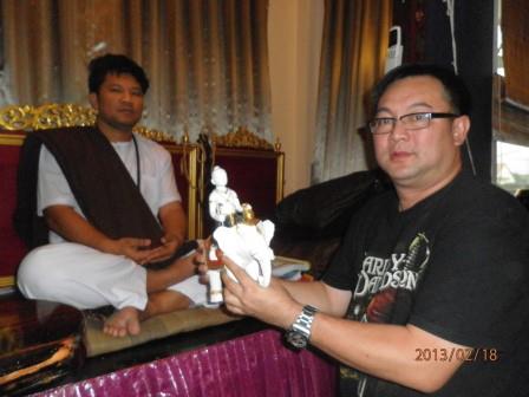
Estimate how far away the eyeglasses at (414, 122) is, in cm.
84.8
